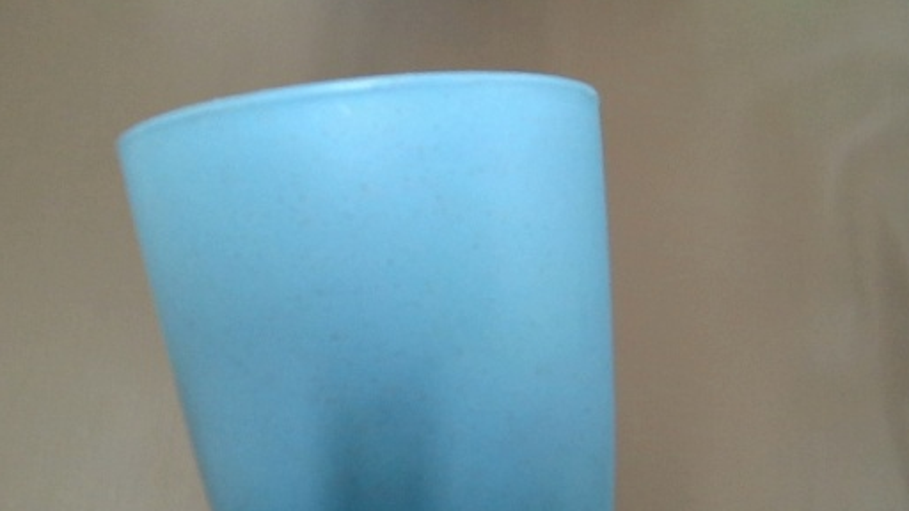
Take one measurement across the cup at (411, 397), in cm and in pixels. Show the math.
Actual span: about 6.4 cm
Edges: (185, 409), (613, 387)
Apparent span = sqrt((613 - 185)^2 + (409 - 387)^2) = 429 px
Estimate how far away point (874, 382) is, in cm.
58.7
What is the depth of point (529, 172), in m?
0.09
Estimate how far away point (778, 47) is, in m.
0.67
